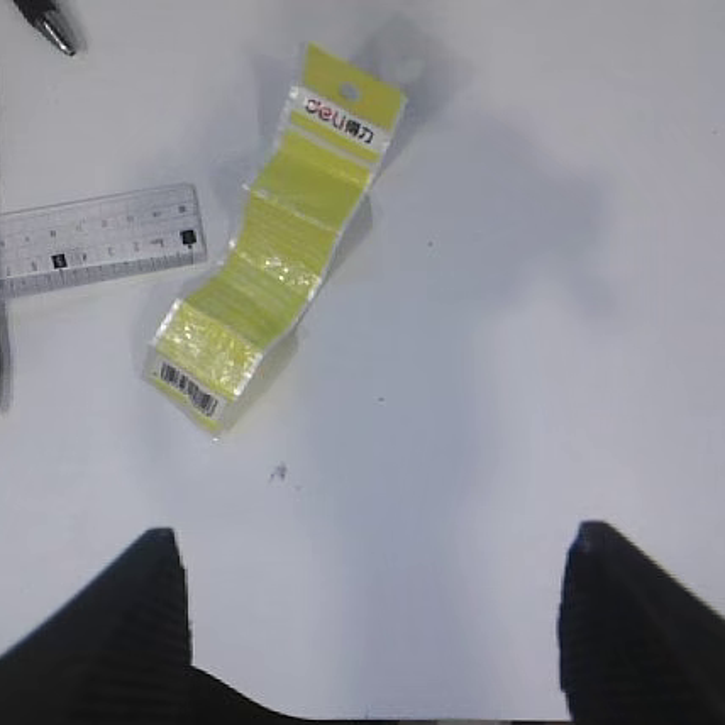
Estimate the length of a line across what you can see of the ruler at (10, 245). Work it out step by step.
Physical size ≈ 3.1 cm
Edges: (5, 215), (19, 294)
Size in the image = √((19 - 5)² + (294 - 215)²) = 80 px
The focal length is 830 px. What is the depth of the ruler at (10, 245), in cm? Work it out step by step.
Depth = focal length × physical size / size in the image = 830 × 3.1 / 80 = 32.2 cm
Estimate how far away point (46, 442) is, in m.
0.334
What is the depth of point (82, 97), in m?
0.316
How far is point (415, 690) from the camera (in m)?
0.319
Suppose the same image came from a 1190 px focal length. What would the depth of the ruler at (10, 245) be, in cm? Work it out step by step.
Depth = focal length × physical size / size in the image = 1190 × 3.1 / 80 = 46.1 cm
